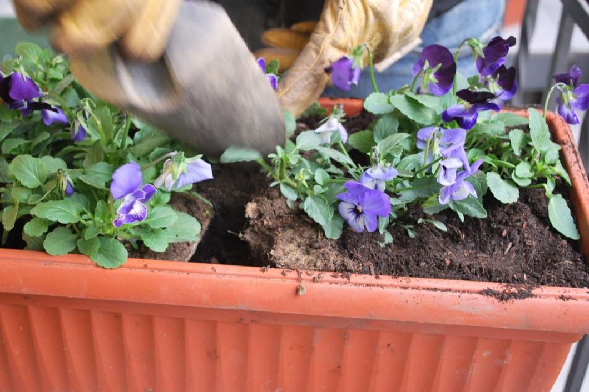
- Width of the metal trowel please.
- 90 mm
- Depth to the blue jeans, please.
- 1028 mm
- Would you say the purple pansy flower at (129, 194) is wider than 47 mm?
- No
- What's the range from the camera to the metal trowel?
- 667 mm
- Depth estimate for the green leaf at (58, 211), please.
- 761 mm
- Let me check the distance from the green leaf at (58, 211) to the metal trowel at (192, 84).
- 162 mm
